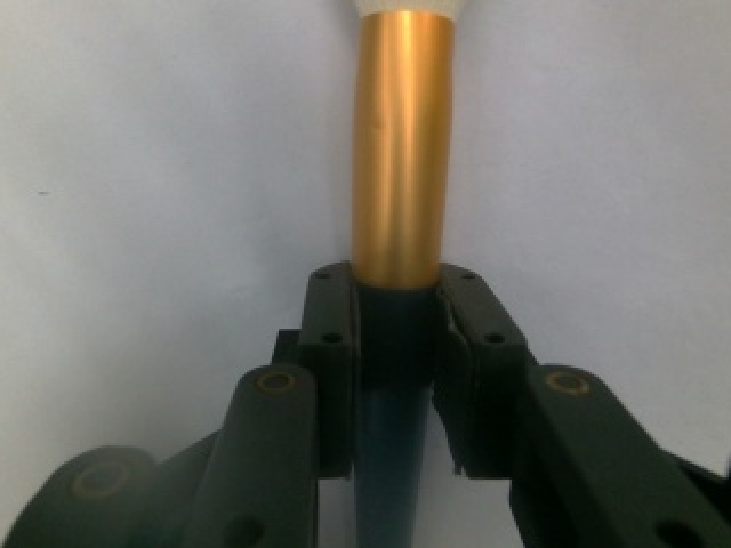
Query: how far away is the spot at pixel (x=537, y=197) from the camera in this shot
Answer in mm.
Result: Approx. 102 millimeters
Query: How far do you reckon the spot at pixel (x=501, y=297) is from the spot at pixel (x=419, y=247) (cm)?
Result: Approx. 4.0 centimeters
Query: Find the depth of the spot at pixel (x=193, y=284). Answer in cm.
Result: Approx. 10.5 centimeters
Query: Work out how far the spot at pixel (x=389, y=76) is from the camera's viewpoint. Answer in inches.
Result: Approx. 2.6 inches
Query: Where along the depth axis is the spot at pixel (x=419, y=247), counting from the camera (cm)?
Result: Approx. 7.3 centimeters
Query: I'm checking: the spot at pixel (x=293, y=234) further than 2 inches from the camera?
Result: Yes
